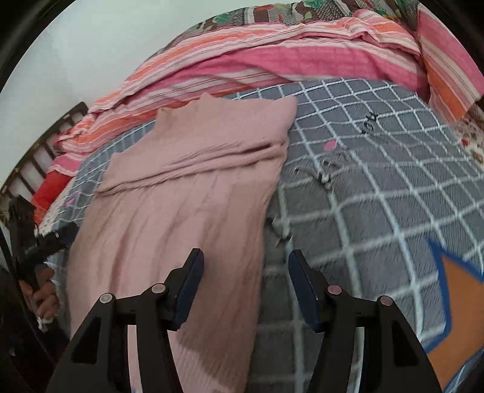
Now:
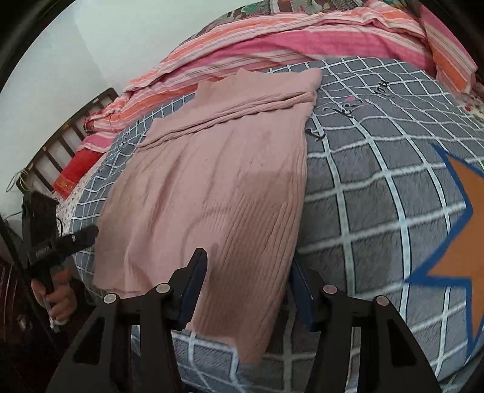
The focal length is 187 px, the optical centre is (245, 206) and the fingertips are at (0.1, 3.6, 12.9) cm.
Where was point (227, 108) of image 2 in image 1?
[179, 159]
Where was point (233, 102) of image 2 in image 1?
[187, 150]
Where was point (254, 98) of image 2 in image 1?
[210, 147]
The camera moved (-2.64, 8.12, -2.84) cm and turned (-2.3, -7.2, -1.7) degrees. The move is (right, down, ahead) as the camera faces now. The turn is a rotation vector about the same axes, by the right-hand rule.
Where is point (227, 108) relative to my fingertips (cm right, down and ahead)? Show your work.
Match in image 1: (179, 159)
Lens distortion: too large to triangulate
Depth ~ 26.5 cm
Right of the camera ~ -2.9 cm
Down from the camera ~ -15.4 cm
From the fingertips = (right, down, depth) - fingertips = (-2.9, -15.4, 26.5) - (0.1, 3.6, 12.9) = (-3.0, -19.0, 13.6) cm
Between the fingers? no
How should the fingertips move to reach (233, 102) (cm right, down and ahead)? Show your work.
Match in image 1: (187, 150)
Lens distortion: too large to triangulate
Depth ~ 27.2 cm
Right of the camera ~ -2.0 cm
Down from the camera ~ -16.9 cm
From the fingertips = (right, down, depth) - fingertips = (-2.0, -16.9, 27.2) - (0.1, 3.6, 12.9) = (-2.1, -20.5, 14.3) cm
Between the fingers? no
